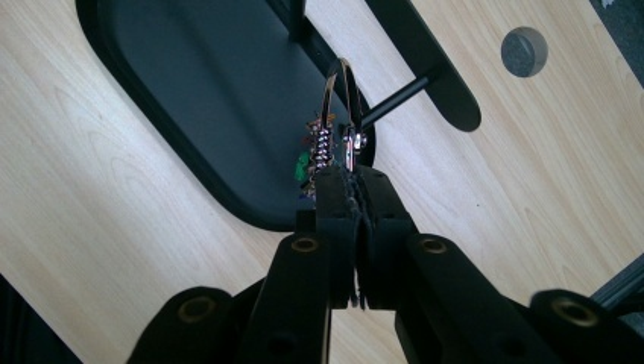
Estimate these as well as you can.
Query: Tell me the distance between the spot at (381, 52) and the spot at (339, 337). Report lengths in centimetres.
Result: About 27.8 centimetres
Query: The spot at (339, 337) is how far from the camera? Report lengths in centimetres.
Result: About 32.2 centimetres
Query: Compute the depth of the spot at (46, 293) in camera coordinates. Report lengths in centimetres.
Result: About 29.6 centimetres
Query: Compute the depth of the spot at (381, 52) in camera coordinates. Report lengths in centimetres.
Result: About 31.0 centimetres
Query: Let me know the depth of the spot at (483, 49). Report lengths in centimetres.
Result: About 32.0 centimetres
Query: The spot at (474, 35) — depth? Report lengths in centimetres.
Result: About 31.8 centimetres
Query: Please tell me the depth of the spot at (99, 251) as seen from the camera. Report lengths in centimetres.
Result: About 29.8 centimetres
